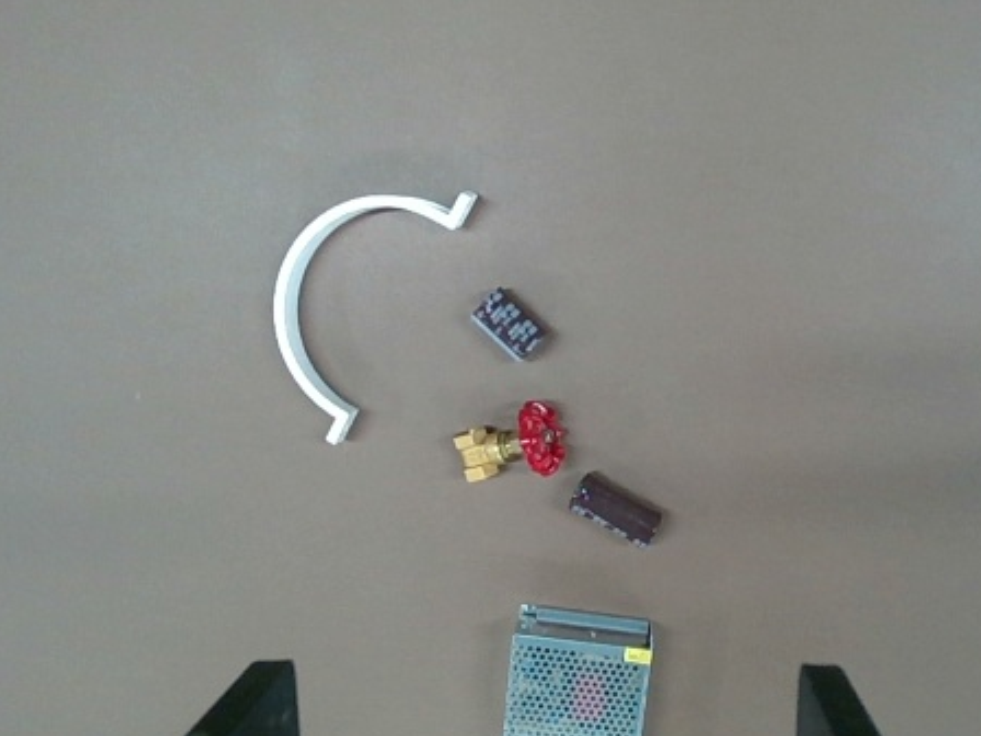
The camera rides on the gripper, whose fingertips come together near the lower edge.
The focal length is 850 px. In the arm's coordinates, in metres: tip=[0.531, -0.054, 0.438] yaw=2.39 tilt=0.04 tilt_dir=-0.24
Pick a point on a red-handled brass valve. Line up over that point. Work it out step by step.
Red-handled brass valve: pixel (489, 447)
Where the gripper would land: (610, 409)
Offset right in the picture ≈ -0.084 m
Offset up in the picture ≈ -0.023 m
Picture right, in the arm's axes = (cos(yaw), sin(yaw)) = (cos(2.39), sin(2.39)) = (-0.731, 0.683)
Picture up, in the arm's axes = (-sin(yaw), cos(yaw)) = (-0.683, -0.731)
Move = offset right × picture right + offset up × picture up = -0.084 × (-0.731, 0.683) + (-0.023) × (-0.683, -0.731) = (0.077, -0.041) m
Goal = tip + move = (0.531, -0.054) + (0.077, -0.041) = (0.608, -0.095) m
Distance to move = √(0.077² + (-0.041)²) = 0.087 m
Already lined up (within 0.02 m)? 0.087 ≥ 0.02, so no
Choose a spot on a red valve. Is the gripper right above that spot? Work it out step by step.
Red valve: pixel (541, 434)
Where the gripper would land: (610, 409)
Offset right in the picture ≈ -0.045 m
Offset up in the picture ≈ -0.012 m
Picture right, in the arm's axes = (cos(yaw), sin(yaw)) = (cos(2.39), sin(2.39)) = (-0.731, 0.683)
Picture up, in the arm's axes = (-sin(yaw), cos(yaw)) = (-0.683, -0.731)
Move = offset right × picture right + offset up × picture up = -0.045 × (-0.731, 0.683) + (-0.012) × (-0.683, -0.731) = (0.041, -0.022) m
Goal = tip + move = (0.531, -0.054) + (0.041, -0.022) = (0.572, -0.076) m
Distance to move = √(0.041² + (-0.022)²) = 0.047 m
Lined up (within 0.02 m)? 0.047 ≥ 0.02, so no
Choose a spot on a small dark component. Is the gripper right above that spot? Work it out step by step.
Small dark component: pixel (601, 500)
Where the gripper would land: (610, 409)
Offset right in the picture ≈ -0.008 m
Offset up in the picture ≈ -0.062 m
Picture right, in the arm's axes = (cos(yaw), sin(yaw)) = (cos(2.39), sin(2.39)) = (-0.731, 0.683)
Picture up, in the arm's axes = (-sin(yaw), cos(yaw)) = (-0.683, -0.731)
Move = offset right × picture right + offset up × picture up = -0.008 × (-0.731, 0.683) + (-0.062) × (-0.683, -0.731) = (0.048, 0.040) m
Goal = tip + move = (0.531, -0.054) + (0.048, 0.040) = (0.579, -0.014) m
Distance to move = √(0.048² + 0.040²) = 0.062 m
Lined up (within 0.02 m)? 0.062 ≥ 0.02, so no
